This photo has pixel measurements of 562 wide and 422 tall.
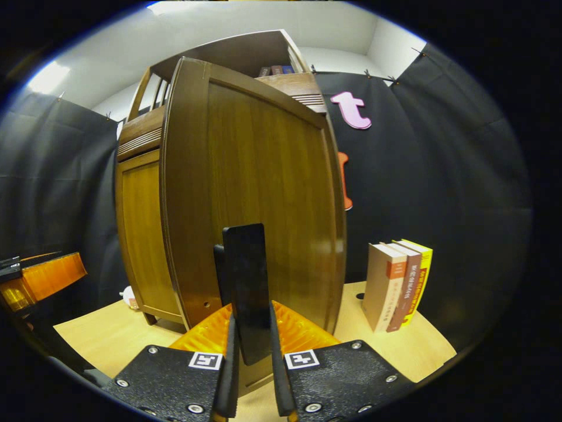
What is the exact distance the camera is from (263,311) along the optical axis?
4.76 inches

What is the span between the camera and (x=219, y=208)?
149 mm

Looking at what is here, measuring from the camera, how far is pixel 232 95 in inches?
6.43

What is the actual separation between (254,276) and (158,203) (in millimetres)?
379

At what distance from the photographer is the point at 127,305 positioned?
0.495 meters

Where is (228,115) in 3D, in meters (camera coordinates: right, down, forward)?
(-0.048, -0.108, 0.159)

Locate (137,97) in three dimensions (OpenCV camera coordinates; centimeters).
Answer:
(-51.0, -50.2, 42.1)

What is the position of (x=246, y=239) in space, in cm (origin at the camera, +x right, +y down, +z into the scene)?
(-2.2, 2.1, 11.7)

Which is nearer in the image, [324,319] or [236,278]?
[236,278]

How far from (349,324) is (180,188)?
0.624 m

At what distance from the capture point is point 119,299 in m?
0.725

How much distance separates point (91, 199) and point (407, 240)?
1825 mm

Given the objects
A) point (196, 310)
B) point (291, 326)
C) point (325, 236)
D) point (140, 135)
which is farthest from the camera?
point (140, 135)

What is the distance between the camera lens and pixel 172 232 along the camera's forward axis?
116 mm

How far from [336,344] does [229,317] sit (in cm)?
7.5

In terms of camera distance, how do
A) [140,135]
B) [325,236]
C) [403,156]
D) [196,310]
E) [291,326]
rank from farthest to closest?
[403,156] → [140,135] → [325,236] → [196,310] → [291,326]

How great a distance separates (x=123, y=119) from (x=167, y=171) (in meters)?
1.624

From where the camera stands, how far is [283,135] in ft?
0.739

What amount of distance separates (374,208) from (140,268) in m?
0.978

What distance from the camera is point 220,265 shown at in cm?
13.9

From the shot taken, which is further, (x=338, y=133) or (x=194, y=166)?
(x=338, y=133)

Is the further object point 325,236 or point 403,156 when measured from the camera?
point 403,156

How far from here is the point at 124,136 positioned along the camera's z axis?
15.18 inches
